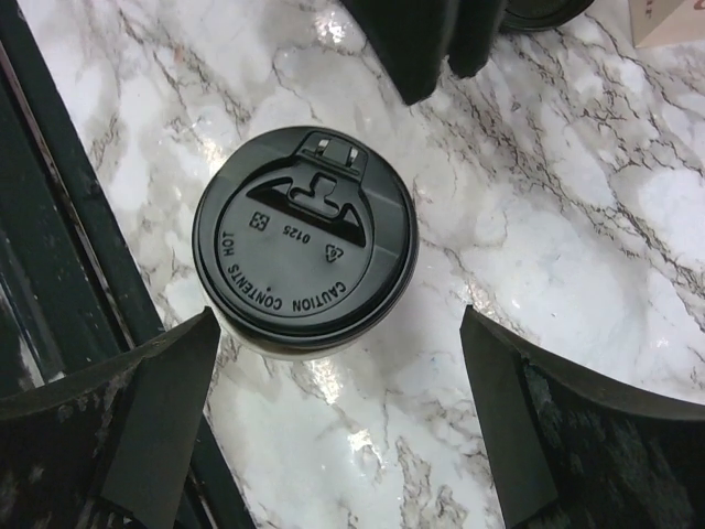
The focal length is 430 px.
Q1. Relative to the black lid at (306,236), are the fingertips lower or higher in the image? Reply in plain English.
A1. In the image, the fingertips appear lower than the black lid at (306,236).

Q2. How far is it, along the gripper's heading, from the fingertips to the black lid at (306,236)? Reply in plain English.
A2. The along-axis distance from the fingertips to the black lid at (306,236) works out to 1.3 inches.

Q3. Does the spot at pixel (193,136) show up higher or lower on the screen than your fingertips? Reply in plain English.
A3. The spot at pixel (193,136) is higher in the image.

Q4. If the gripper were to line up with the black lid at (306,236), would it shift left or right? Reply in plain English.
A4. From the hand's current position, the black lid at (306,236) is to the left.

